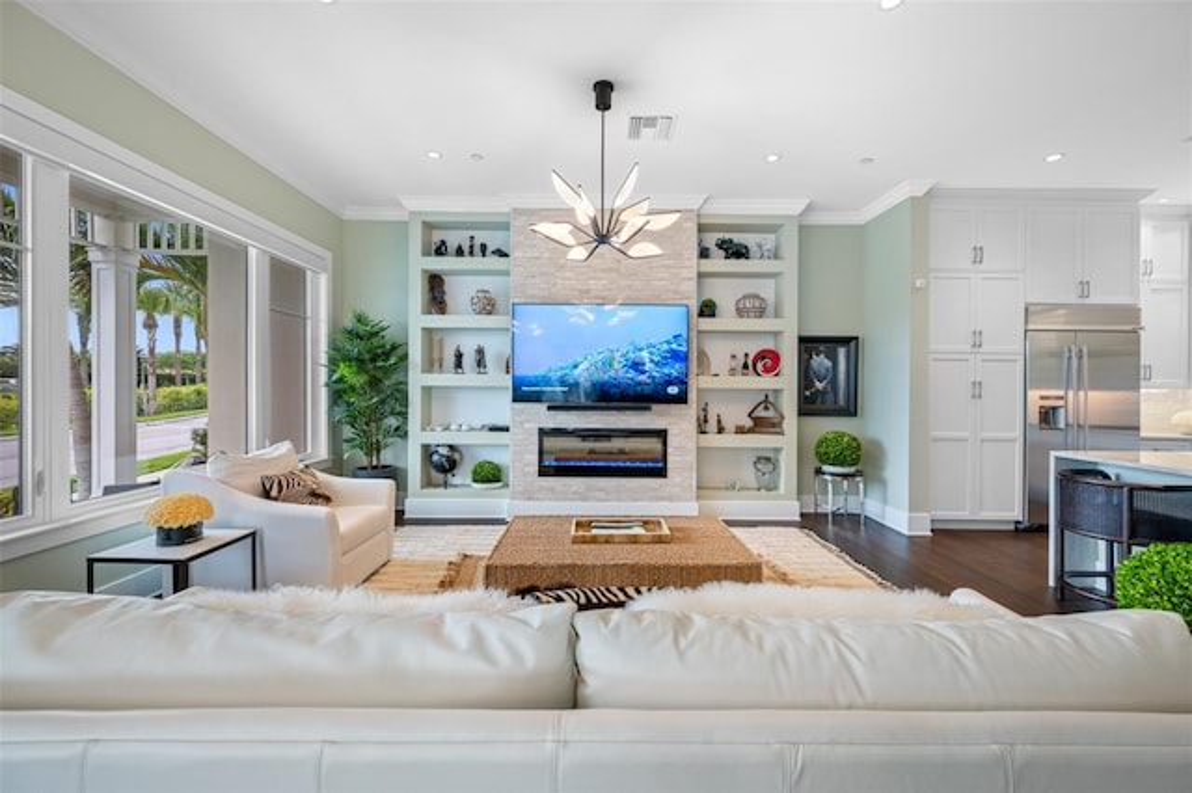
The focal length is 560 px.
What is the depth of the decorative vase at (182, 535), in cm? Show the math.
Opposite edges: (155, 537), (203, 531)
Real size ≈ 21.7 cm
Apparent size = √((203 − 155)² + (537 − 531)²) = 48 px
Depth = focal length × real size ÷ apparent size = 560 × 21.7 ÷ 48 = 253.2 cm
